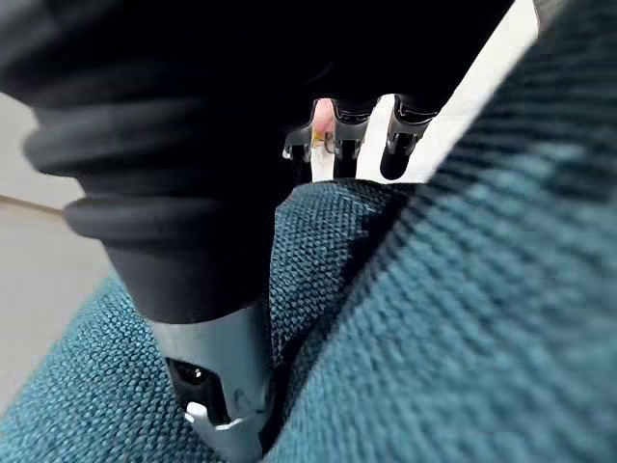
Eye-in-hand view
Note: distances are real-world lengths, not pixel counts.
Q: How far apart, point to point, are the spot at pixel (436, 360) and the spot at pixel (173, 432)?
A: The vector from the spot at pixel (436, 360) to the spot at pixel (173, 432) has a length of 6.7 cm.
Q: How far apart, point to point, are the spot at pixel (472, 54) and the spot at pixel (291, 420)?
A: The vector from the spot at pixel (472, 54) to the spot at pixel (291, 420) has a length of 10.2 cm.
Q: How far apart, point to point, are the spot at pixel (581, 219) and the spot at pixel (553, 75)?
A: The vector from the spot at pixel (581, 219) to the spot at pixel (553, 75) has a length of 2.3 cm.
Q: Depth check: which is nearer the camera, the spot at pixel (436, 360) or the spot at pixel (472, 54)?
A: Checking the spot at pixel (436, 360) against the spot at pixel (472, 54), the one with less depth is the spot at pixel (436, 360).
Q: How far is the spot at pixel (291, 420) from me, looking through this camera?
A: The spot at pixel (291, 420) has a depth from the camera of 7.0 cm.
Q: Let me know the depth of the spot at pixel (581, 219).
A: Measured from the camera, the spot at pixel (581, 219) is 3.7 cm away.
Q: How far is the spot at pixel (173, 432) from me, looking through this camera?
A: By my estimate, the spot at pixel (173, 432) is 7.3 cm from the camera.
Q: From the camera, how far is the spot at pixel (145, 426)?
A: Looking through the camera, the spot at pixel (145, 426) is about 7.3 cm away.
